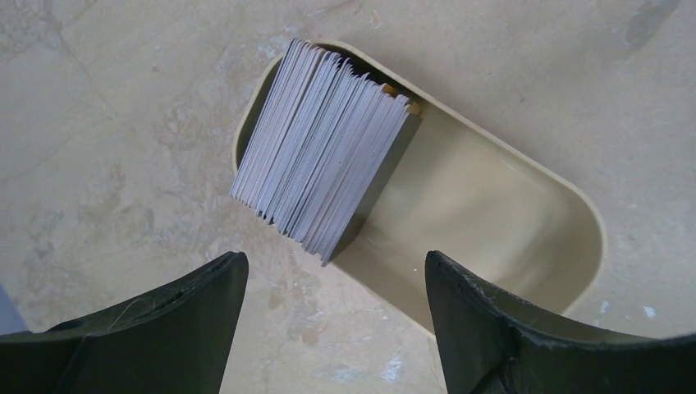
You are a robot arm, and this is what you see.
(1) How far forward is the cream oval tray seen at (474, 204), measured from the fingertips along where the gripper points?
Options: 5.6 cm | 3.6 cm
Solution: 5.6 cm
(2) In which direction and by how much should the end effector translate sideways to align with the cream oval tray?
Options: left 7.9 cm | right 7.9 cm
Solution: right 7.9 cm
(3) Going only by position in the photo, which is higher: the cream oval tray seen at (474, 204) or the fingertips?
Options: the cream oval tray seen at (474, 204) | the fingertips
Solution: the cream oval tray seen at (474, 204)
